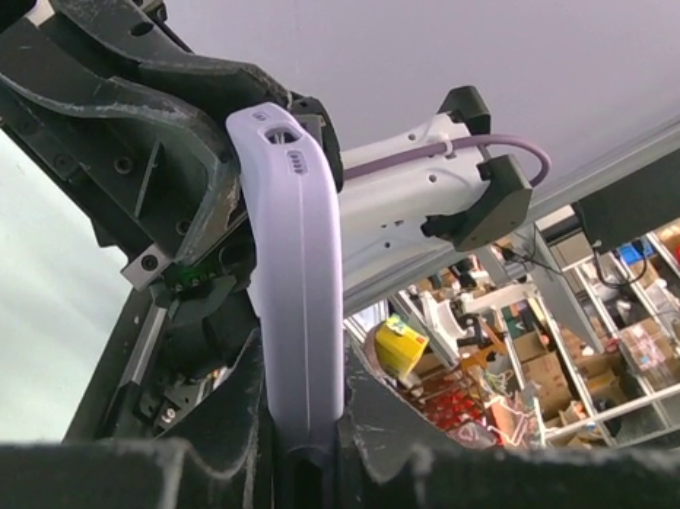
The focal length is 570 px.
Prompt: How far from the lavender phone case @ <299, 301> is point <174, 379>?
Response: Looks like 57 centimetres.

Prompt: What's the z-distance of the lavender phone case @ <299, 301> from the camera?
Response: Depth: 9 centimetres.

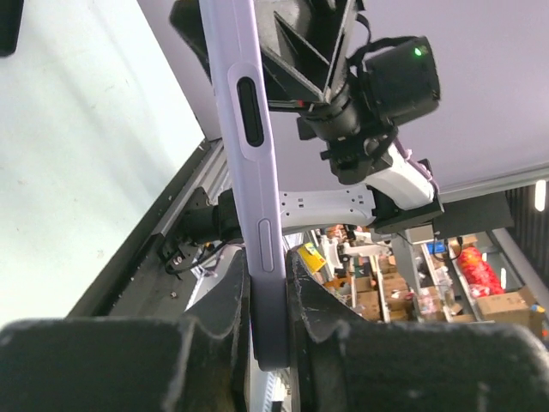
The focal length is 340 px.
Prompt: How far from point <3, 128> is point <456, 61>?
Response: Looks like 77 centimetres.

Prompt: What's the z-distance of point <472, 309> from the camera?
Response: Depth: 415 centimetres.

